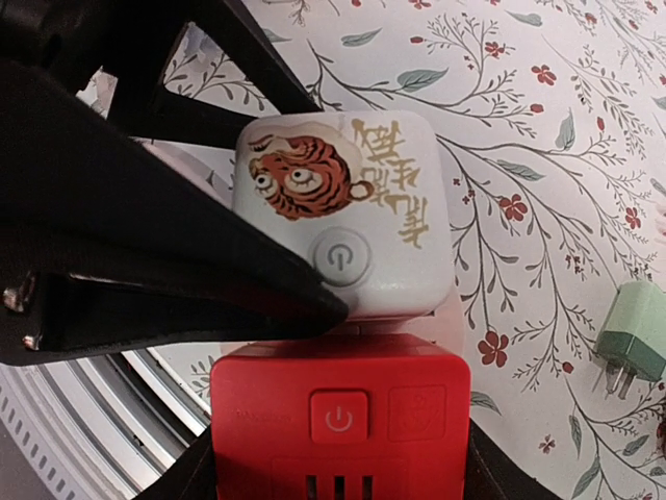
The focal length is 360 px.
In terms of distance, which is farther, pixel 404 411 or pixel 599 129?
pixel 599 129

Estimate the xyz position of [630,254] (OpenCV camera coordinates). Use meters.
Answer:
(0.176, 0.004, 0.160)

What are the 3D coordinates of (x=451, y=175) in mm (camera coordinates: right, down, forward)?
(60, -38, 174)

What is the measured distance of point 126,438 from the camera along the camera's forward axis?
16.6 centimetres

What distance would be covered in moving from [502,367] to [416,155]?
128 millimetres

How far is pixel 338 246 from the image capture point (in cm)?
8.2

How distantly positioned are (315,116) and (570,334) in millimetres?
170

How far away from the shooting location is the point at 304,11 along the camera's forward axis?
195 millimetres

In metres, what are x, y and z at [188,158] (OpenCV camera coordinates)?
(-0.083, -0.051, 0.186)

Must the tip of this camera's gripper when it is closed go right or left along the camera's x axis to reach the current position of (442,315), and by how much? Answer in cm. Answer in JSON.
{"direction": "right", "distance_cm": 5.1}

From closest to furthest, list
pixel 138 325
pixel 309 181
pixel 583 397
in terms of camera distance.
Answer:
pixel 138 325, pixel 309 181, pixel 583 397

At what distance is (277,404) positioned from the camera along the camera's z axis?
0.071 meters

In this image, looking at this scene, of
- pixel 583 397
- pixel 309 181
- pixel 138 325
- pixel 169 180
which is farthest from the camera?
pixel 583 397

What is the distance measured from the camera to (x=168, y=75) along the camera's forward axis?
0.196 metres

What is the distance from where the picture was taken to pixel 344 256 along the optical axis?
82 mm

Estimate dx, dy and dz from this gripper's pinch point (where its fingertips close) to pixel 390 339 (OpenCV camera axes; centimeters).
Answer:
(1.5, -2.7, 0.4)

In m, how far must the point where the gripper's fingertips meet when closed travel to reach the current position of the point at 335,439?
0.028

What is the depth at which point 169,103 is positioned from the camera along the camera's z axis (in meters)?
0.105

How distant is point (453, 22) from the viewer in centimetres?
18.7

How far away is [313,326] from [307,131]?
0.164ft

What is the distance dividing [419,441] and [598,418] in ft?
0.548

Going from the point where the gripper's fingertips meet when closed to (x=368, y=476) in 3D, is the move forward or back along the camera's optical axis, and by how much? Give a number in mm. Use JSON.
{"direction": "back", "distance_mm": 25}

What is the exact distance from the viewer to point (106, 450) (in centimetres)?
16.6

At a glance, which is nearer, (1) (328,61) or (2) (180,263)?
(2) (180,263)

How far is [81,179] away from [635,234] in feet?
0.810

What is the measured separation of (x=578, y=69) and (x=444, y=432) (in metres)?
0.238

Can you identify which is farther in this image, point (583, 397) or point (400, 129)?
point (583, 397)
